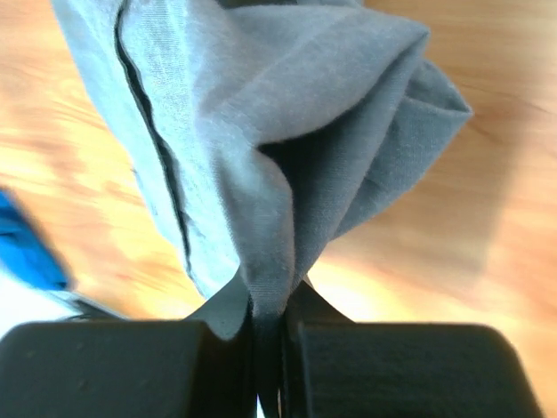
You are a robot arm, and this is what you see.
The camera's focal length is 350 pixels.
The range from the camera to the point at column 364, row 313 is 28.8 cm.
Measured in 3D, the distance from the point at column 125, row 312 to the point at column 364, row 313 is 44.0 cm.
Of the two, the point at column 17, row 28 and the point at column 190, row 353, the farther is the point at column 17, row 28.
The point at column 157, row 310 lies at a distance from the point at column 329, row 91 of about 48.2 cm.
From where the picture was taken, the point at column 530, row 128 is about 15.9 cm away.
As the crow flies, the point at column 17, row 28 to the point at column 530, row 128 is 38.0 cm.
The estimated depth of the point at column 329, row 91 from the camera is 9.1 cm.
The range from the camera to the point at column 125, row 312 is 56.8 cm.
